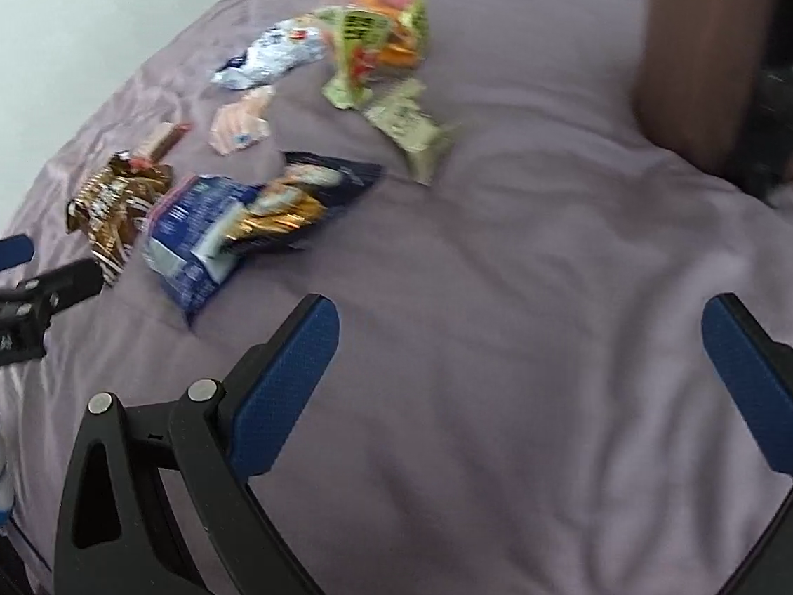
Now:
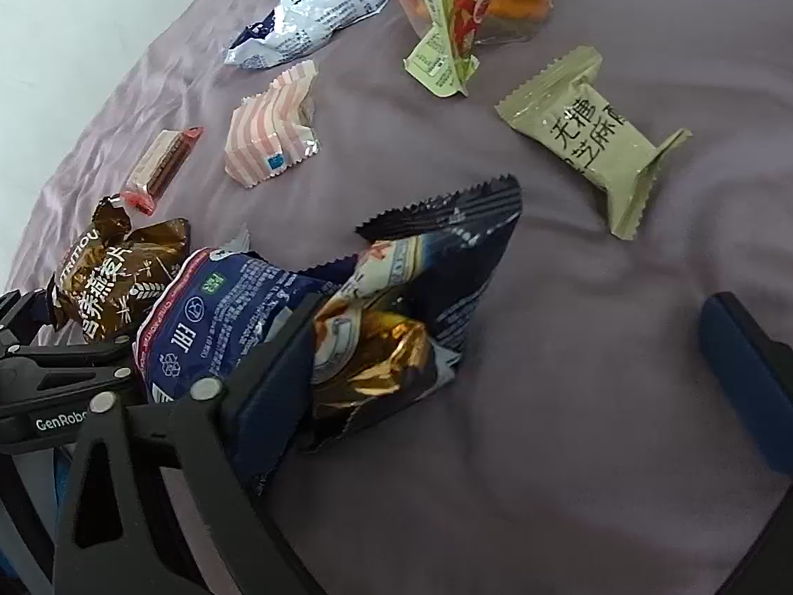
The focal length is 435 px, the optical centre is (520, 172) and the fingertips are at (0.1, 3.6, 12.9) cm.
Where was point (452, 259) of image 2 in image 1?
[342, 186]
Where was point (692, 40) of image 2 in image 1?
[502, 77]
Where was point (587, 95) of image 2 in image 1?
[406, 104]
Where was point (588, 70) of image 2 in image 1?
[413, 92]
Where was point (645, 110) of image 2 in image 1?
[449, 115]
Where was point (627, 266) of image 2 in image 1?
[421, 197]
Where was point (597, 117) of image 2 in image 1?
[409, 116]
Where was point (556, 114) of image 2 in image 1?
[390, 115]
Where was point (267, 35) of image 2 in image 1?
[242, 66]
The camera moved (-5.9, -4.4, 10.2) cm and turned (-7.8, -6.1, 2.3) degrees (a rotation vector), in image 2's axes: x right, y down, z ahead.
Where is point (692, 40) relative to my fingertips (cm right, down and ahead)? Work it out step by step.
Match in image 1: (502, 77)
Lens distortion: too large to triangulate
Depth ≈ 16.9 cm
Right of the camera ≈ 7.4 cm
Down from the camera ≈ -5.6 cm
From the fingertips = (right, down, depth) − fingertips = (7.4, -5.6, 16.9) − (0.1, 3.6, 12.9) = (7.3, -9.2, 4.0) cm
Would the fingertips close on that exact spot? no
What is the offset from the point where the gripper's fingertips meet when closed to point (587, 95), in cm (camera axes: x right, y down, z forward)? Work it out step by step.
Match in image 1: (406, 104)
Lens distortion: small
Corrected for the turn = (406, 104) rotated by (7.8, 6.1, -2.3) degrees = (448, 48)
Parallax in x = 448 − 587 = -139 px
Pixels from centre = 448 − 520 = -72 px
Depth = (focal length × move right − pixels from centre × move ahead) / parallax = (435 × (-5.9) − (-72) × 10.2) / (-139) = (-2566.5 − (-734.4)) / (-139) = -1832.1 / (-139) = 13.2 cm
Right of the camera = (x − centre x) × depth / focal length = (587 − 520) × 13.2 / 435 = 2.0 cm
Down from the camera = (y − centre y) × depth / focal length = (95 − 172) × 13.2 / 435 = -2.3 cm
From the fingertips = (right, down, depth) − fingertips = (2.0, -2.3, 13.2) − (0.1, 3.6, 12.9) = (1.9, -5.9, 0.3) cm
Would the fingertips close on that exact spot? no
